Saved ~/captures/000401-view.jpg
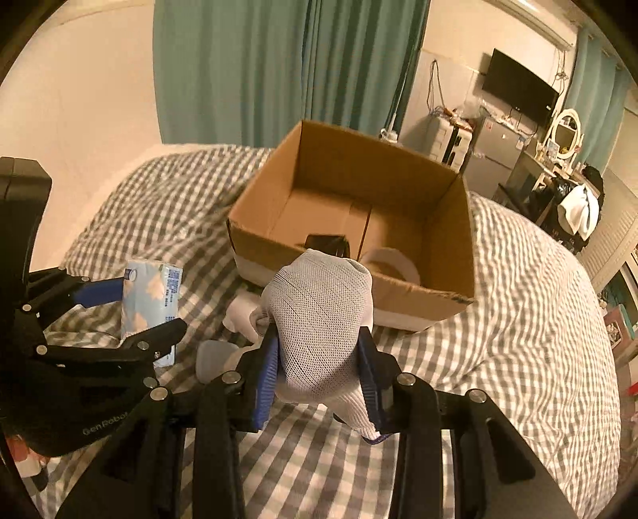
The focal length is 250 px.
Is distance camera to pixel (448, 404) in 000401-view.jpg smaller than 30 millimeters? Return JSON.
{"answer": false}
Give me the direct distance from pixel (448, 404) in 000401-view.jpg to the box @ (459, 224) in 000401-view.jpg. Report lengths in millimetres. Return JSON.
{"answer_mm": 230}
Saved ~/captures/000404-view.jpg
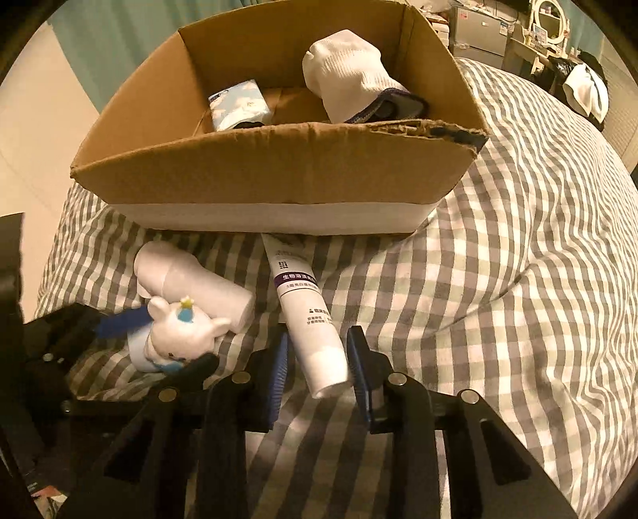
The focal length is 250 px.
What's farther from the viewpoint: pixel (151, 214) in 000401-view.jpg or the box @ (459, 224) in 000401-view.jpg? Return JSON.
{"answer": "pixel (151, 214) in 000401-view.jpg"}
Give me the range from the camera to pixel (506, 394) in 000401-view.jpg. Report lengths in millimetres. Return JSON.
{"answer_mm": 186}
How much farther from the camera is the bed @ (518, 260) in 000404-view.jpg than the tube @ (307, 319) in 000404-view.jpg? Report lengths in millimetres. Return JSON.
{"answer_mm": 20}
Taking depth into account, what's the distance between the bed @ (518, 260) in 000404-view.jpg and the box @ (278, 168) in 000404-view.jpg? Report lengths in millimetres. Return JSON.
{"answer_mm": 166}
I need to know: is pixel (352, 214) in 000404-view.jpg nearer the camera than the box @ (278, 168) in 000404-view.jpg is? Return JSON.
{"answer": false}
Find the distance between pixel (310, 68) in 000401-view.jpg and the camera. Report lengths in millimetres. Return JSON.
{"answer_mm": 1508}
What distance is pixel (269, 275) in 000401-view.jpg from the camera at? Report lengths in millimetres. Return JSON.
{"answer_mm": 220}
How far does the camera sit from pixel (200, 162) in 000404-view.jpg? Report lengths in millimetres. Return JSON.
{"answer_mm": 83}
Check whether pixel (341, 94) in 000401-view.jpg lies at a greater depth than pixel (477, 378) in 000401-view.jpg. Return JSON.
{"answer": true}
